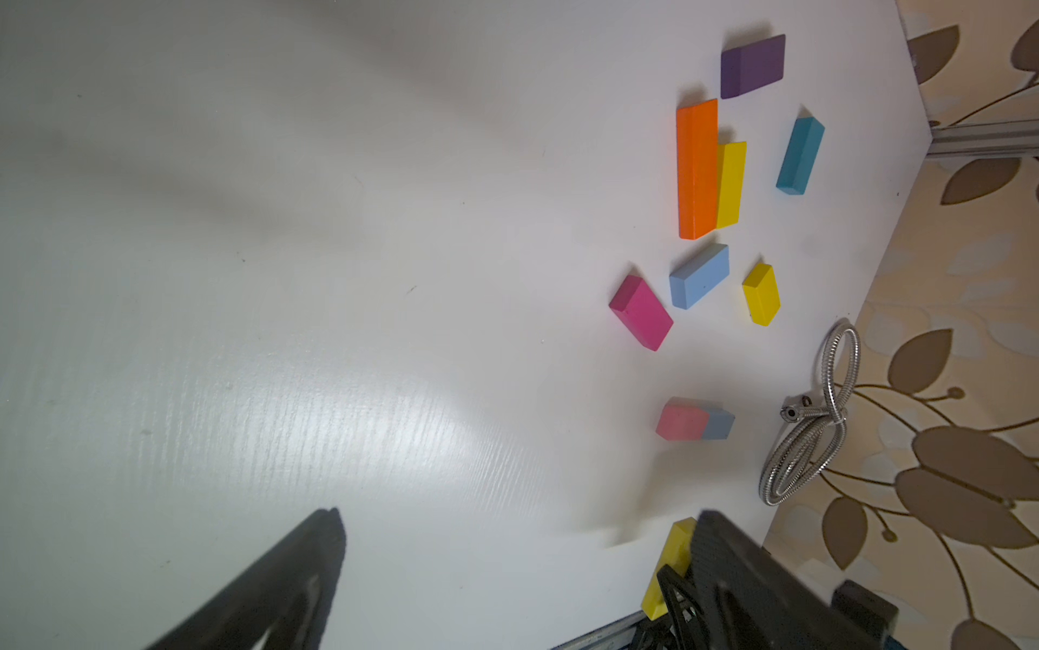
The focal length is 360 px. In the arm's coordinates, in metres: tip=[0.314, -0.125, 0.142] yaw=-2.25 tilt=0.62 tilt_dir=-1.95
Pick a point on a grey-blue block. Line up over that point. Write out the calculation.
Grey-blue block: at (719, 423)
Where the gripper would land: (386, 364)
Error right in the picture ≈ 0.329 m
Error up in the picture ≈ -0.135 m
Picture right, in the arm's axes = (cos(yaw), sin(yaw)) = (cos(-2.25), sin(-2.25)) = (-0.628, -0.778)
Picture up, in the arm's axes = (-sin(yaw), cos(yaw)) = (0.778, -0.628)
Move = error right · picture right + error up · picture up = 0.329 · (-0.628, -0.778) + (-0.135) · (0.778, -0.628) = (-0.312, -0.171) m
Target = tip + move = (0.314, -0.125) + (-0.312, -0.171) = (0.002, -0.296) m
Length of the move = √((-0.312)² + (-0.171)²) = 0.356 m
Lined up before moving (within 0.02 m)? 0.356 ≥ 0.02, so no
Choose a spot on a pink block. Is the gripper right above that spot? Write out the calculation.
Pink block: at (636, 305)
Where the gripper would land: (386, 364)
Error right in the picture ≈ 0.178 m
Error up in the picture ≈ 0.009 m
Picture right, in the arm's axes = (cos(yaw), sin(yaw)) = (cos(-2.25), sin(-2.25)) = (-0.628, -0.778)
Picture up, in the arm's axes = (-sin(yaw), cos(yaw)) = (0.778, -0.628)
Move = error right · picture right + error up · picture up = 0.178 · (-0.628, -0.778) + 0.009 · (0.778, -0.628) = (-0.105, -0.144) m
Target = tip + move = (0.314, -0.125) + (-0.105, -0.144) = (0.209, -0.269) m
Length of the move = √((-0.105)² + (-0.144)²) = 0.178 m
Lined up (within 0.02 m)? 0.178 ≥ 0.02, so no
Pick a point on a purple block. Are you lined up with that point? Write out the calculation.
Purple block: at (752, 64)
Where the gripper would land: (386, 364)
Error right in the picture ≈ 0.274 m
Error up in the picture ≈ 0.168 m
Picture right, in the arm's axes = (cos(yaw), sin(yaw)) = (cos(-2.25), sin(-2.25)) = (-0.628, -0.778)
Picture up, in the arm's axes = (-sin(yaw), cos(yaw)) = (0.778, -0.628)
Move = error right · picture right + error up · picture up = 0.274 · (-0.628, -0.778) + 0.168 · (0.778, -0.628) = (-0.041, -0.319) m
Target = tip + move = (0.314, -0.125) + (-0.041, -0.319) = (0.273, -0.444) m
Length of the move = √((-0.041)² + (-0.319)²) = 0.322 m
Lined up (within 0.02 m)? 0.322 ≥ 0.02, so no
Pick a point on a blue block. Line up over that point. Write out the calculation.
Blue block: at (806, 136)
Where the gripper would land: (386, 364)
Error right in the picture ≈ 0.382 m
Error up in the picture ≈ 0.131 m
Picture right, in the arm's axes = (cos(yaw), sin(yaw)) = (cos(-2.25), sin(-2.25)) = (-0.628, -0.778)
Picture up, in the arm's axes = (-sin(yaw), cos(yaw)) = (0.778, -0.628)
Move = error right · picture right + error up · picture up = 0.382 · (-0.628, -0.778) + 0.131 · (0.778, -0.628) = (-0.138, -0.379) m
Target = tip + move = (0.314, -0.125) + (-0.138, -0.379) = (0.176, -0.504) m
Length of the move = √((-0.138)² + (-0.379)²) = 0.403 m
Lined up before moving (within 0.02 m)? 0.403 ≥ 0.02, so no
